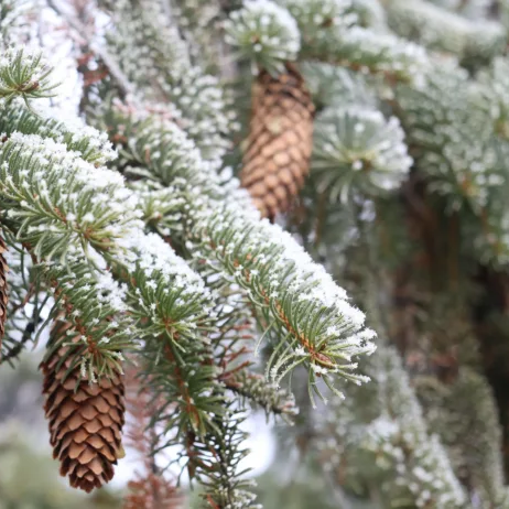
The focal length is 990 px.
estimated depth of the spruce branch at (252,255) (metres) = 0.487
